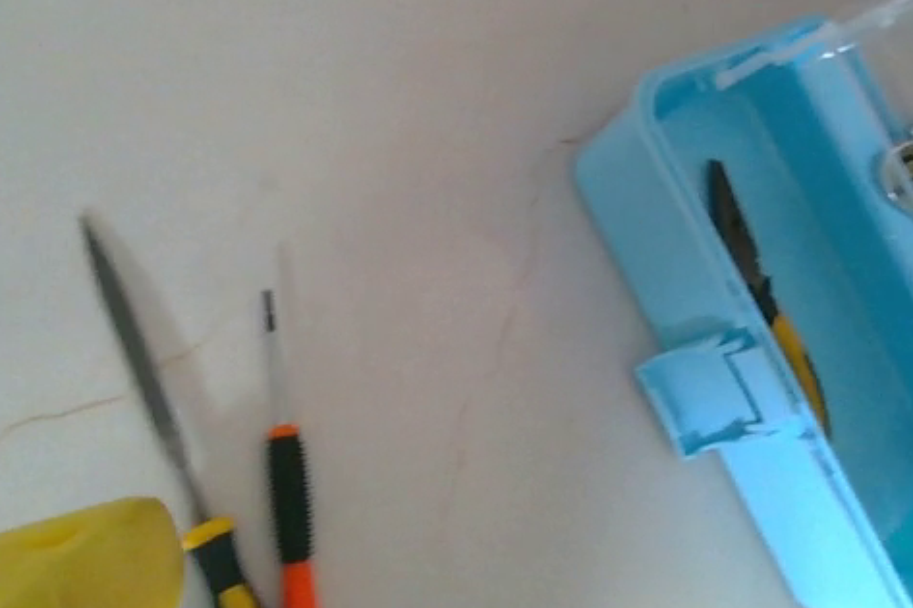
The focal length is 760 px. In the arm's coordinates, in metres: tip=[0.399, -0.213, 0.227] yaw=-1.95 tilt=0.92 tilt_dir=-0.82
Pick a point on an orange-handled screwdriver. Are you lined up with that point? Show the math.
Orange-handled screwdriver: at (290, 564)
Where the gripper would land, going straight down: (282, 537)
Gap right in the image ≈ 0.003 m
Gap up in the image ≈ -0.008 m
Image right, in the arm's axes = (cos(yaw), sin(yaw)) = (cos(-1.95), sin(-1.95)) = (-0.370, -0.929)
Image up, in the arm's axes = (-sin(yaw), cos(yaw)) = (0.929, -0.370)
Move = gap right × image right + gap up × image up = 0.003 × (-0.370, -0.929) + (-0.008) × (0.929, -0.370) = (-0.009, 0.000) m
New position = tip + move = (0.399, -0.213) + (-0.009, 0.000) = (0.390, -0.213) m
Distance to move = √((-0.009)² + 0.000²) = 0.009 m
Lined up (within 0.02 m)? 0.009 < 0.02, so yes
